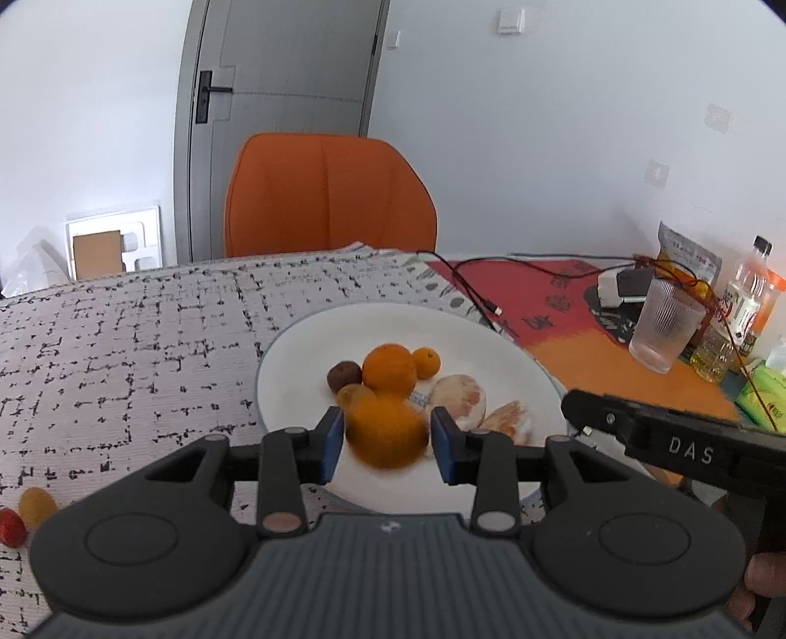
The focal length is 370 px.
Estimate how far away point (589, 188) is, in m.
0.726
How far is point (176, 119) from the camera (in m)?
1.115
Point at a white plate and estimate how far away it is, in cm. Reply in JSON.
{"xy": [293, 393], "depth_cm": 22.6}
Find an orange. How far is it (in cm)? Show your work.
Position in the image: (388, 367)
Opposite edges: (363, 363), (416, 373)
Apparent size = √((416 - 363)² + (373 - 363)²) = 54 px
Real size ≈ 3.7 cm
Depth = focal length × real size / apparent size = 370 × 3.7 / 54 = 25.4 cm
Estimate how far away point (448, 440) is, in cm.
10.8
